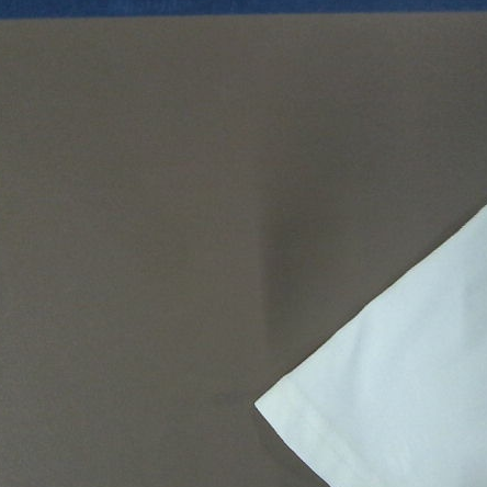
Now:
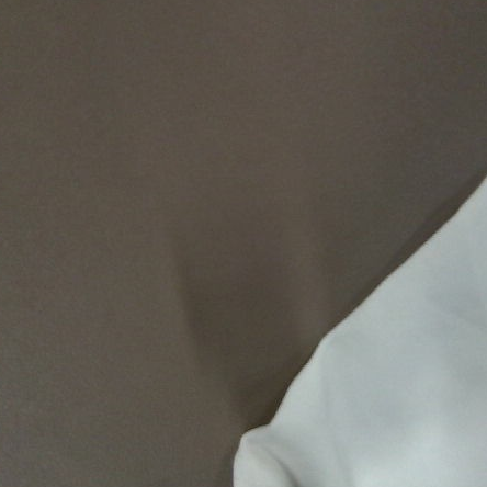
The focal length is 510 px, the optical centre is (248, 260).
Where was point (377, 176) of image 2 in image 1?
[407, 201]
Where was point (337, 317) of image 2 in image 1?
[370, 295]
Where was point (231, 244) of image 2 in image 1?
[306, 235]
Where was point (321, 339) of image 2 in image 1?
[358, 309]
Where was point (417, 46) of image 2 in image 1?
[441, 119]
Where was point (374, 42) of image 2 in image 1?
[413, 114]
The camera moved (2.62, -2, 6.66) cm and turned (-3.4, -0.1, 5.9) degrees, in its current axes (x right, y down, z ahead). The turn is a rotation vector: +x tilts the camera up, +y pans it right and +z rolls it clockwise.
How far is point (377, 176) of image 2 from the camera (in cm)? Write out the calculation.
Match in image 1: (407, 201)
Lens distortion: small
With the camera's turn undone = (407, 201) rotated by (3.4, 0.1, -5.9) degrees = (401, 154)
Disparity in x = 401 − 377 = 24 px
Pixels from centre = 401 − 248 = 153 px
Depth = (focal length × move right − pixels from centre × move ahead) / disparity = (510 × 2.62 − 153 × 6.66) / 24 = (1336.2 − 1018.98) / 24 = 317.22 / 24 = 13.2 cm
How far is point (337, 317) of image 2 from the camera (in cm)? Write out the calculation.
Match in image 1: (370, 295)
Lens distortion: small
With the camera's turn undone = (370, 295) rotated by (3.4, 0.1, -5.9) degrees = (372, 252)
Disparity in y = 252 − 317 = -65 px
Pixels from centre = 252 − 260 = -8 px
Depth = (focal length × move down − pixels from centre × move ahead) / disparity = (510 × (-2) − (-8) × 6.66) / (-65) = (-1020 − (-53.28)) / (-65) = -966.72 / (-65) = 14.9 cm
